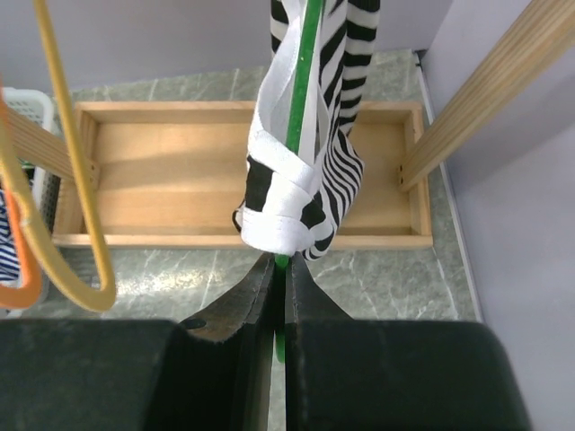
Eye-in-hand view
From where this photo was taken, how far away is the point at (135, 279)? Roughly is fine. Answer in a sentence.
From where the picture was taken, the point at (135, 279) is about 561 millimeters away.

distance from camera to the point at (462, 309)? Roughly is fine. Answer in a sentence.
The distance between the lens and the point at (462, 309) is 552 millimeters.

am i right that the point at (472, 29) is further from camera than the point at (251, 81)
No

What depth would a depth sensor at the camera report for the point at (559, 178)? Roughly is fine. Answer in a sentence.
Looking through the camera, the point at (559, 178) is about 391 millimeters away.

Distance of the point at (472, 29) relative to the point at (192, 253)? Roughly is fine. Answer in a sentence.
The distance of the point at (192, 253) from the point at (472, 29) is about 552 millimeters.

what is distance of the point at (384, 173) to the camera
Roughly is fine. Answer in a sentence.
From the viewpoint of this photo, the point at (384, 173) is 596 millimeters away.

